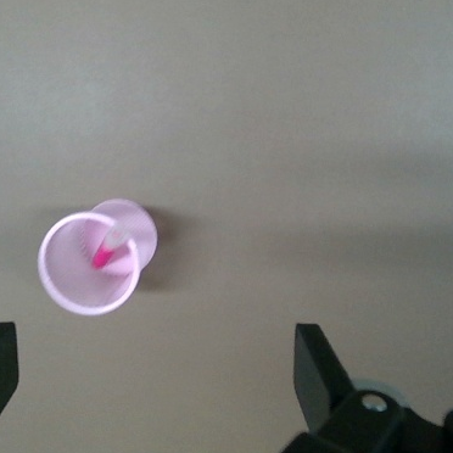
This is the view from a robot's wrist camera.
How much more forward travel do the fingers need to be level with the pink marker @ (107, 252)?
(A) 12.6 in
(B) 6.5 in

A

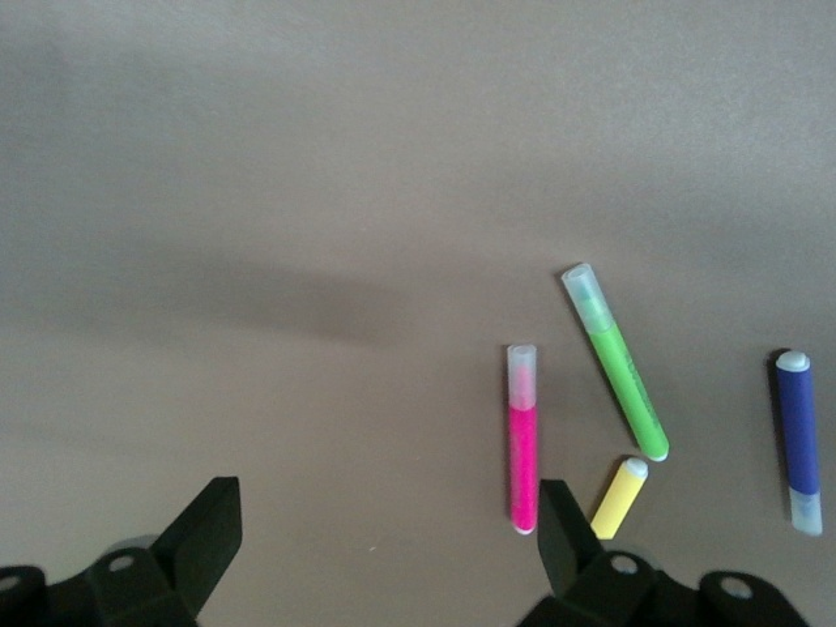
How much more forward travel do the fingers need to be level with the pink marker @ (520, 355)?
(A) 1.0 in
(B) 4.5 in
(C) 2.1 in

B

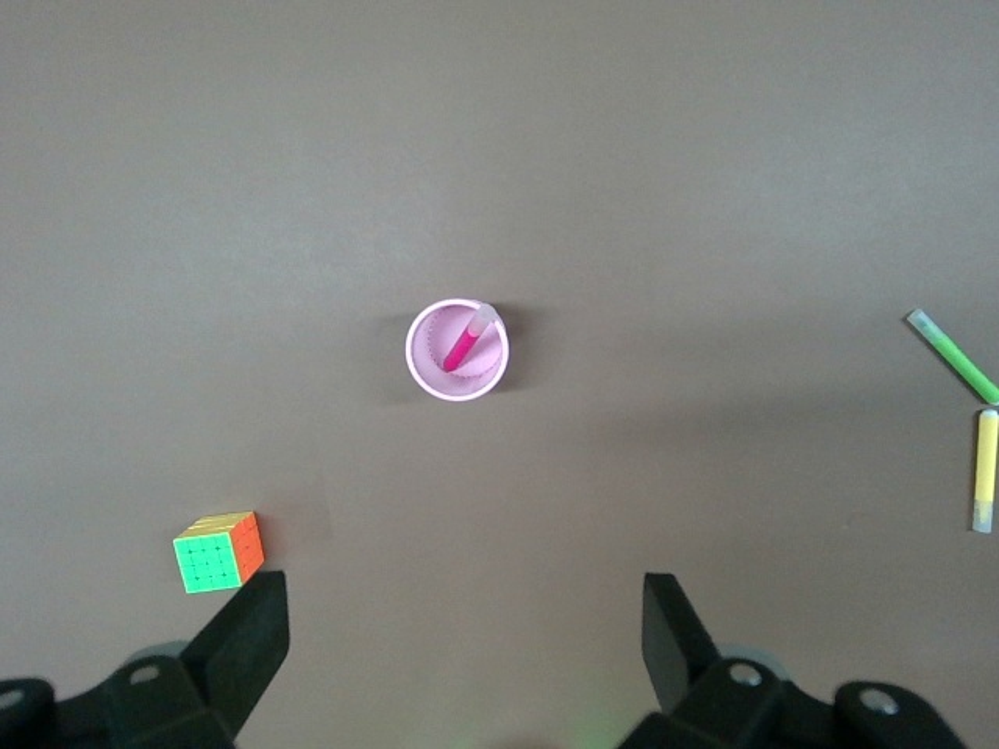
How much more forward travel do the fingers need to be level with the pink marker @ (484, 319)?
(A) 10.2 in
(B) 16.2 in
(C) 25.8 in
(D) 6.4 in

B

